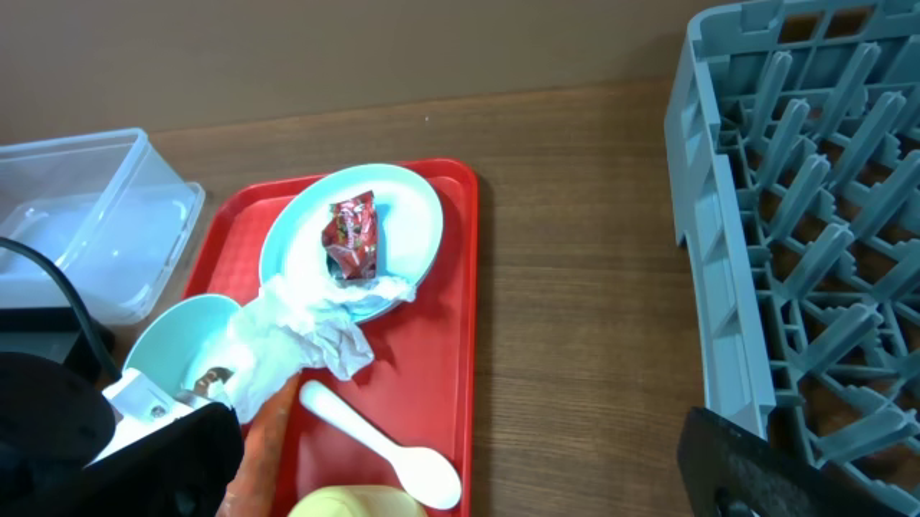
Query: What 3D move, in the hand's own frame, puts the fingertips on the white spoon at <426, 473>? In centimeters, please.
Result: Using the gripper's own axes, the move from the fingertips to the white spoon at <426, 473> is 2.1 cm to the left, 19.6 cm down and 15.6 cm forward.
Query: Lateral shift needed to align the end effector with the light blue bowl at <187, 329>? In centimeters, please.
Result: 24.5 cm to the left to line up with the light blue bowl at <187, 329>.
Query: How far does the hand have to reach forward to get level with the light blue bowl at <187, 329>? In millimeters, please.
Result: Approx. 282 mm.
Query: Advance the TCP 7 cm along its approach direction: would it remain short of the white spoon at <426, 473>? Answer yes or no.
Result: Yes.
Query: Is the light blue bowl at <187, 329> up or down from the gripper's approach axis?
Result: For pointing at the light blue bowl at <187, 329>, the required vertical shift in the end effector's frame is down.
